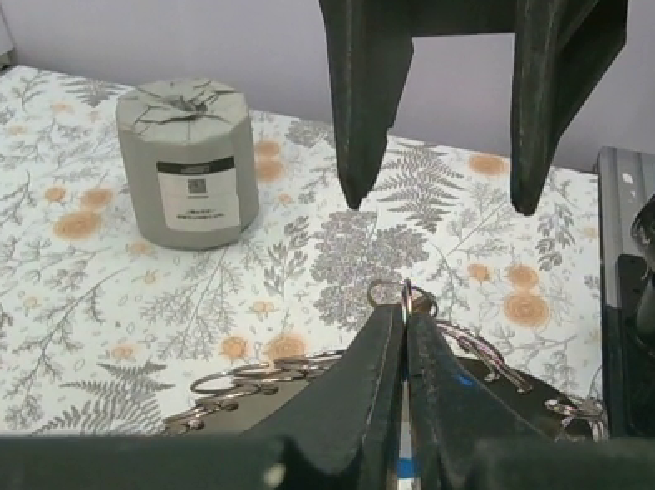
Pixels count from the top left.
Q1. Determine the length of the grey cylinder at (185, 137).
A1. Approximately 5.8 in.

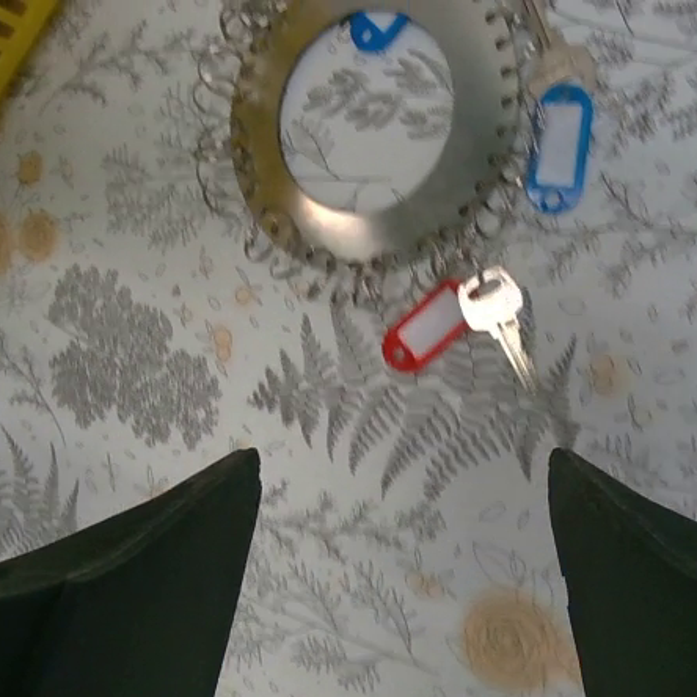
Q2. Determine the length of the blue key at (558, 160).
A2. Approximately 1.9 in.

